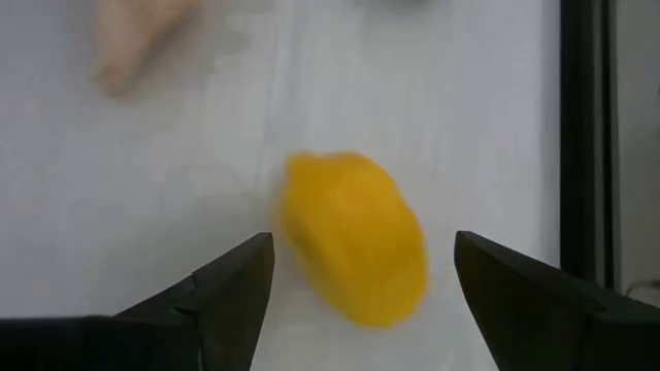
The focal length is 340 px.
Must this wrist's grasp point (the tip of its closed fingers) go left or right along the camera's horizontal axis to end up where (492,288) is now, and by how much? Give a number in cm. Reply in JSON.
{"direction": "right", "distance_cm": 2.8}

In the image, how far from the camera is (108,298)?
118 millimetres

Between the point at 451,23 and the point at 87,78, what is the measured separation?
0.17m

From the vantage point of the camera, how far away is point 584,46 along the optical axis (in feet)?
0.64

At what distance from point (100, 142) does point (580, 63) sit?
250mm

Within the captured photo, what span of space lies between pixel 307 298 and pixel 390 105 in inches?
3.79

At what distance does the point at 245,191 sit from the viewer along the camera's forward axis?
0.14 meters

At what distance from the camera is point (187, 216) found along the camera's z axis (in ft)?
0.42

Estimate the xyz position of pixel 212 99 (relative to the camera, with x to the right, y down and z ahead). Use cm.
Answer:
(-4.8, -3.6, 13.6)

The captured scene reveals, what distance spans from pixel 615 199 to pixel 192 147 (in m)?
0.22

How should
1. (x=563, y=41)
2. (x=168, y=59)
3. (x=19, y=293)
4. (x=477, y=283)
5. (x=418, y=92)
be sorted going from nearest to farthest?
(x=477, y=283)
(x=19, y=293)
(x=168, y=59)
(x=418, y=92)
(x=563, y=41)

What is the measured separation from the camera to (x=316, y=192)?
10.8 centimetres

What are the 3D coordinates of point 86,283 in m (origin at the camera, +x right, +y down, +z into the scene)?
(-0.086, 0.034, 0.116)

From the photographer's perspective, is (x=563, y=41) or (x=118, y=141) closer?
(x=118, y=141)

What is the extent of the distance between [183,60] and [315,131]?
0.199 ft

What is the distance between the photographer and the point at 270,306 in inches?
5.28

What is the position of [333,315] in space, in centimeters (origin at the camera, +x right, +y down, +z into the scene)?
(0.1, 5.5, 14.1)

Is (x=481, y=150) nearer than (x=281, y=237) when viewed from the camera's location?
No

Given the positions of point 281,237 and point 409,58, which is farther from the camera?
point 409,58

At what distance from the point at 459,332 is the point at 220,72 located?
16.0 centimetres

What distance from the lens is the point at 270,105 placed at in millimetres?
143

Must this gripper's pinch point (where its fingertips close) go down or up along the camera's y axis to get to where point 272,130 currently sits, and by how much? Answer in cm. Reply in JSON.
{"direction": "up", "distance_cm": 4.3}

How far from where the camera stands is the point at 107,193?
0.12 meters

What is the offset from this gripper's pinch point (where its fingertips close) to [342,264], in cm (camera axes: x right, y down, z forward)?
(-0.7, 0.6, -0.3)

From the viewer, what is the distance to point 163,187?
0.13m

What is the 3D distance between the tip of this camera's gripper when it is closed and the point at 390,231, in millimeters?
10

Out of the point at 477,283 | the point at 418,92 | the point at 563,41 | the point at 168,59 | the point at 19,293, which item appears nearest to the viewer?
the point at 477,283
